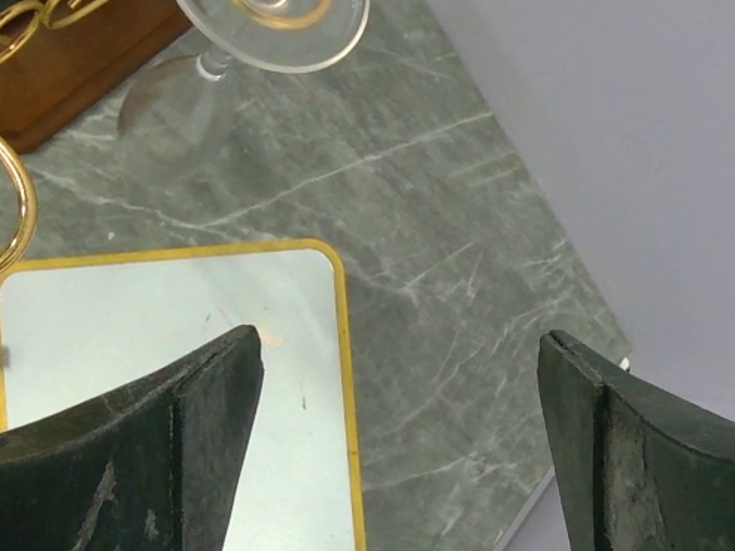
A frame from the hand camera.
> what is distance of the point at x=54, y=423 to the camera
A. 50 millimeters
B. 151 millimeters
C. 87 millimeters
C.
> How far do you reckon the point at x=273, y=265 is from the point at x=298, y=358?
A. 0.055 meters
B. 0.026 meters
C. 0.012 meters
A.
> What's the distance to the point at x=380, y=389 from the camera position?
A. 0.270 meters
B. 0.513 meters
B.
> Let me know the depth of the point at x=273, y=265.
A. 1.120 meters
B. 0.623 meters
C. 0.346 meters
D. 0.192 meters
C.
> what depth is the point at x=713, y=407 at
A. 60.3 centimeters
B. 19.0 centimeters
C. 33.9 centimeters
A.
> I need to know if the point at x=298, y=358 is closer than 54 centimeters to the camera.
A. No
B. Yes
B.
